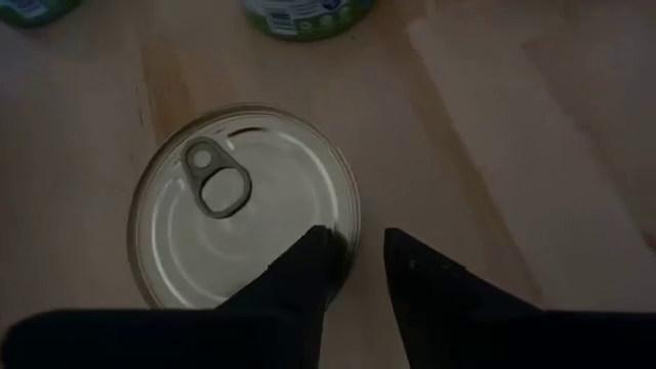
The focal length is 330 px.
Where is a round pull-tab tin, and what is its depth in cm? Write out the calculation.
Pixel: (246, 206)
Opposite edges: (127, 238), (348, 164)
Size in pixels = sqrt((348 - 127)**2 + (238 - 164)**2) = 233 px
Actual size ~ 8.6 cm
Distance = focal length * actual size / size in pixels = 330 * 8.6 / 233 = 12.2 cm
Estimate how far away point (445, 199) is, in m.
0.145
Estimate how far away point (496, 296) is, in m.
0.063
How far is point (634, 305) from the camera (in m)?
0.125
